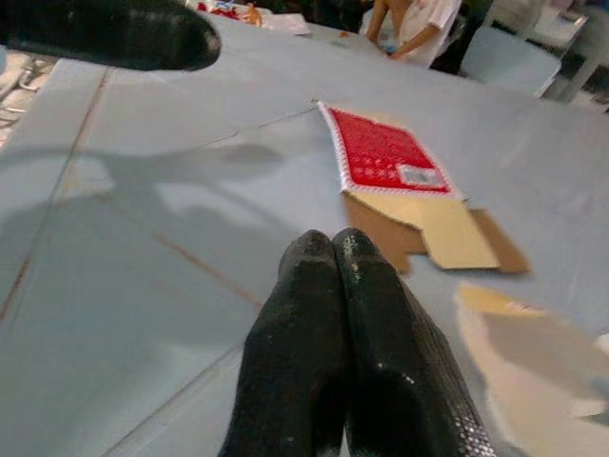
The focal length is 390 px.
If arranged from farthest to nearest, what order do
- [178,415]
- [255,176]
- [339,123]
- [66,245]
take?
[339,123], [255,176], [66,245], [178,415]

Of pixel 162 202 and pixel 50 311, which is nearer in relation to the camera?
pixel 50 311

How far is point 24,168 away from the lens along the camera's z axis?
16.2cm

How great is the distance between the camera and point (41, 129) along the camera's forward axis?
0.605 feet

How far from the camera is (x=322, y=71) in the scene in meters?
0.35

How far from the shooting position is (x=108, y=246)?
14.5 centimetres

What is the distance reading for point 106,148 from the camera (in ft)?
0.61

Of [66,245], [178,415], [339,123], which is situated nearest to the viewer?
[178,415]

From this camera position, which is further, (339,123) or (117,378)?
(339,123)

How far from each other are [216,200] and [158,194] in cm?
2.5

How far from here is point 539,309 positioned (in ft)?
0.61

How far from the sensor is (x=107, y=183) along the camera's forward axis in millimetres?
169

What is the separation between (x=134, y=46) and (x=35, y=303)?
89mm

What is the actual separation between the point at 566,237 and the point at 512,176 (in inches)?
2.59

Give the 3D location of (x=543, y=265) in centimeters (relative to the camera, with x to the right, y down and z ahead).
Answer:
(13.7, 2.4, 21.9)

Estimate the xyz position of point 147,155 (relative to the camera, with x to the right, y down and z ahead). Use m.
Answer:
(-0.076, -0.033, 0.190)

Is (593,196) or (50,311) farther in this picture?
(593,196)

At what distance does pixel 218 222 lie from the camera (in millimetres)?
170

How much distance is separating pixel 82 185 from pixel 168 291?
0.07 metres

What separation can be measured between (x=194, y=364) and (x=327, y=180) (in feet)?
0.42

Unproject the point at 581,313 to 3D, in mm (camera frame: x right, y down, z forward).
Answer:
(140, 46, 194)

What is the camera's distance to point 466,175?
27.8cm

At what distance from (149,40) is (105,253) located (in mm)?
76
